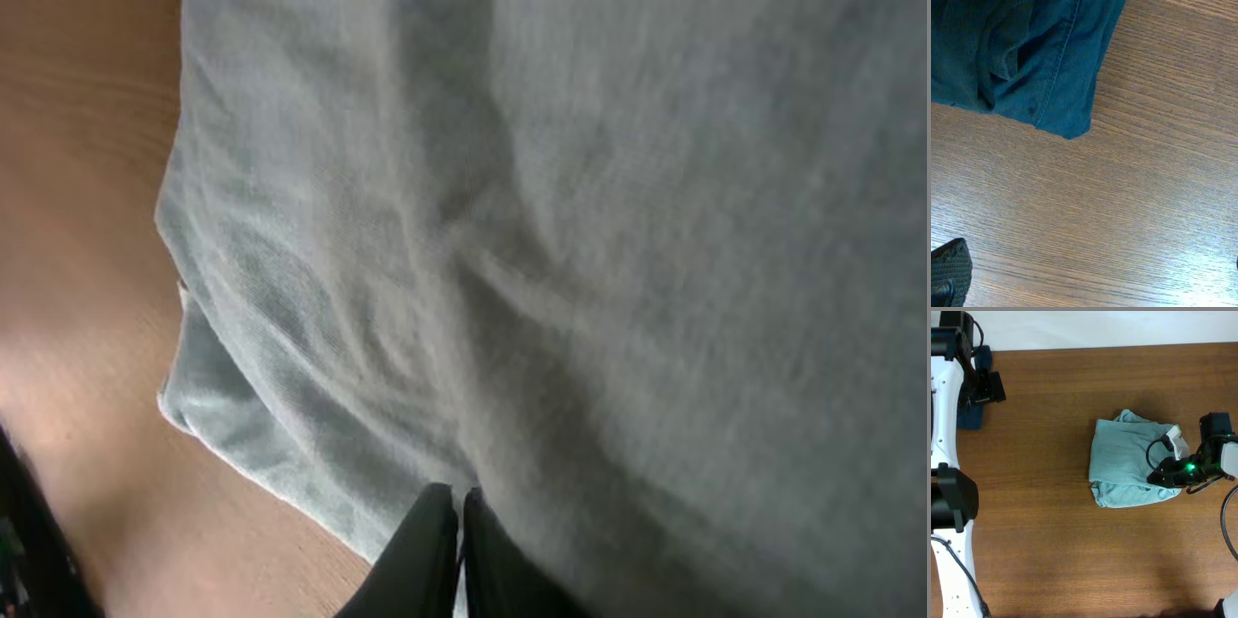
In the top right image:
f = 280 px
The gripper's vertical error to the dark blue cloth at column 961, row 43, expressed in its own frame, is 6.1 centimetres up.
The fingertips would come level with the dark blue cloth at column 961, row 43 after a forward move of 8.7 centimetres.
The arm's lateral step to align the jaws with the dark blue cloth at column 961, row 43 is 7.7 centimetres to the left.
